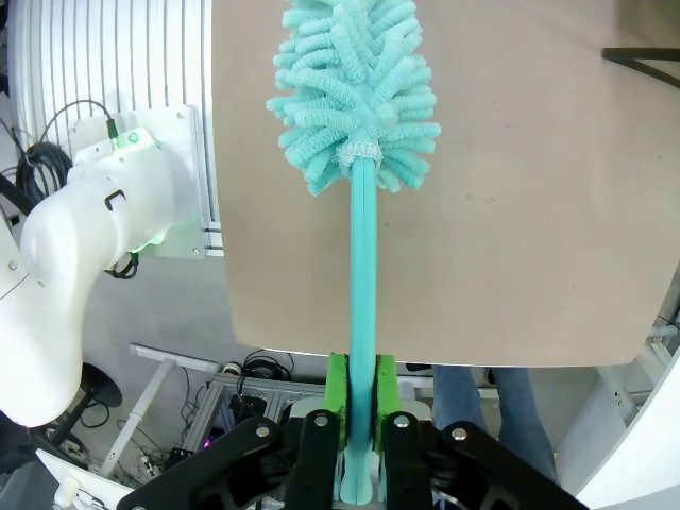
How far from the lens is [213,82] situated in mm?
345

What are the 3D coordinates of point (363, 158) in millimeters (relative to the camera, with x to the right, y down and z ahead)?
(13, -41, 146)

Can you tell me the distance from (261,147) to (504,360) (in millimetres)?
371

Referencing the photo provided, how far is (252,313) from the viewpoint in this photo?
0.468 m

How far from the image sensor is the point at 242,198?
40.0 centimetres

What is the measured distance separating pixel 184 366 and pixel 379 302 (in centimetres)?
130.0

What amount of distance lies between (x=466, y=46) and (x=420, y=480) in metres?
0.337

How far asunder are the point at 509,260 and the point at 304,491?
358mm

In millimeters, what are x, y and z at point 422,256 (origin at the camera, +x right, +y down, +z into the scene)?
(96, -8, 393)

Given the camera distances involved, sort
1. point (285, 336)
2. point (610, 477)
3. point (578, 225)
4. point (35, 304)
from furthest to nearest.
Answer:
point (610, 477) > point (285, 336) > point (578, 225) > point (35, 304)

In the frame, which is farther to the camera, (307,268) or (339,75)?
(307,268)

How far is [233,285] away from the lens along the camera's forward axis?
1.485 ft

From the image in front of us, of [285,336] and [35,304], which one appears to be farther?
[285,336]

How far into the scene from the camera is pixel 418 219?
0.376 metres

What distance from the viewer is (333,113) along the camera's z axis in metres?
0.146

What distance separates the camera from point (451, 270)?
0.395m

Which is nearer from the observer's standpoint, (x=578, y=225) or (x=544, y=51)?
(x=544, y=51)

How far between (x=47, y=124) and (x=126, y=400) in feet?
5.552

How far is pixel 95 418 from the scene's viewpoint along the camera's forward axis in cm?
183.0

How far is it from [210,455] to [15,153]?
0.714 m

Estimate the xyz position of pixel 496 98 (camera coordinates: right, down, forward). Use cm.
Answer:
(15.1, -15.0, 30.7)

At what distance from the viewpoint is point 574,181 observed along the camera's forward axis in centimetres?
32.5

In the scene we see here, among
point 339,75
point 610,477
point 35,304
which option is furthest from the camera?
point 610,477
